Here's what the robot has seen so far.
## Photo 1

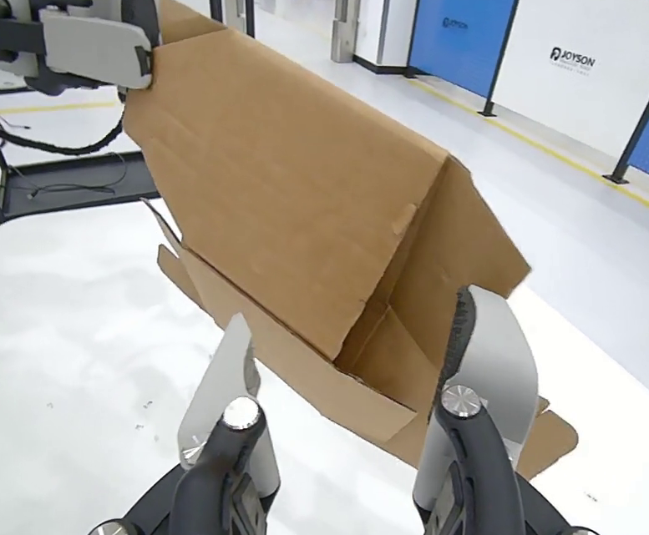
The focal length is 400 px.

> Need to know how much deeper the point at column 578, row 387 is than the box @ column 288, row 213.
Roughly 20.6 cm.
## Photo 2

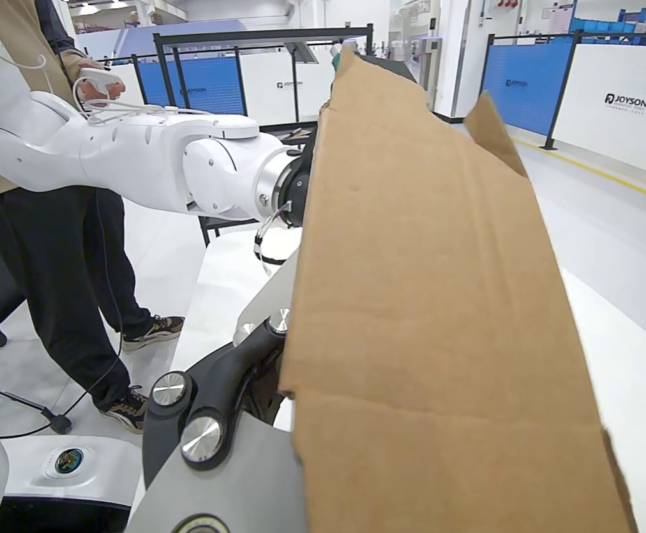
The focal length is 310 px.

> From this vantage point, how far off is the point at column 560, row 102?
266.4 cm from the camera.
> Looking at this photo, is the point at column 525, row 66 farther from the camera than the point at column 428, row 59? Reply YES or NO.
NO.
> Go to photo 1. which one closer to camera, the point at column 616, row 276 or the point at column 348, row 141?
The point at column 348, row 141.
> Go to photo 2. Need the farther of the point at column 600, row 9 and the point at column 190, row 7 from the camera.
The point at column 190, row 7, I'd say.
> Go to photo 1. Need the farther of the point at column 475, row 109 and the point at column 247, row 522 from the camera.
That's the point at column 475, row 109.
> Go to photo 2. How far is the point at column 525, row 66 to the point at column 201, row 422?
It comes to 404.2 cm.
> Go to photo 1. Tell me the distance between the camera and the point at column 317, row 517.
The camera is 25.4 cm from the point at column 317, row 517.
